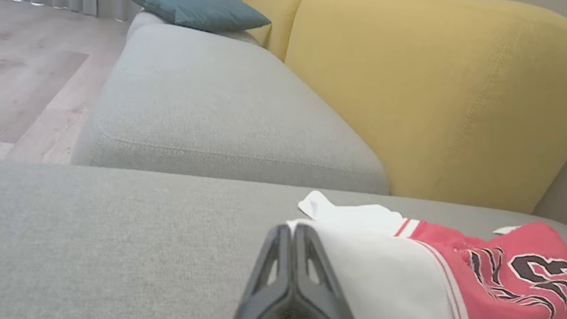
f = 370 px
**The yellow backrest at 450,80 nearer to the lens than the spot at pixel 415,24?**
Yes

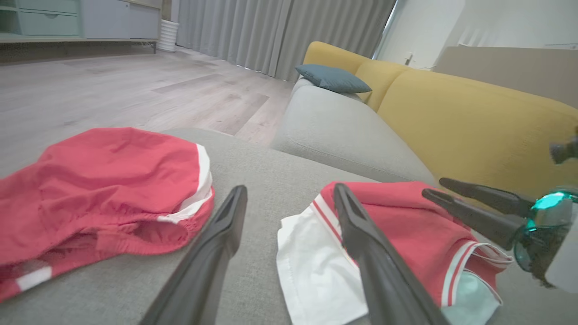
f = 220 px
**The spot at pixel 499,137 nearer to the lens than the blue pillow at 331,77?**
Yes

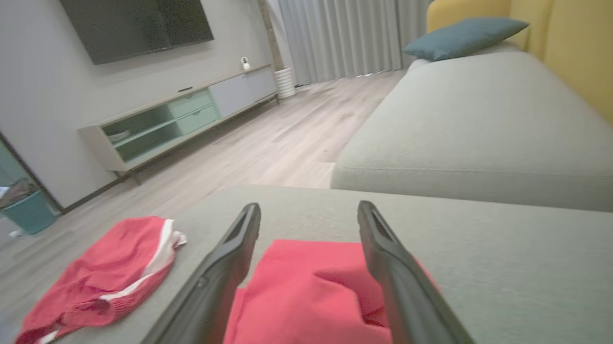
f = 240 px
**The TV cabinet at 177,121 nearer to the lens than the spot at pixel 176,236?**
No

